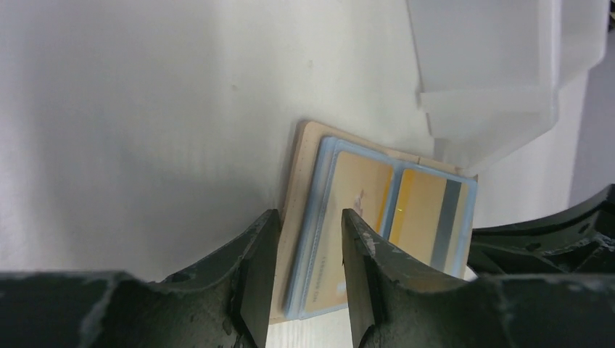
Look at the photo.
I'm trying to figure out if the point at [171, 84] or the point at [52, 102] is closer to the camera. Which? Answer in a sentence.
Between the point at [171, 84] and the point at [52, 102], the one more in the foreground is the point at [52, 102].
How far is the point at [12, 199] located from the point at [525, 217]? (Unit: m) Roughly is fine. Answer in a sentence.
From the point at [12, 199] to the point at [525, 217] it is 0.51 m.
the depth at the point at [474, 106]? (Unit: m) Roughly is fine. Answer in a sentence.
Relative to the camera, the point at [474, 106] sits at a depth of 0.19 m.
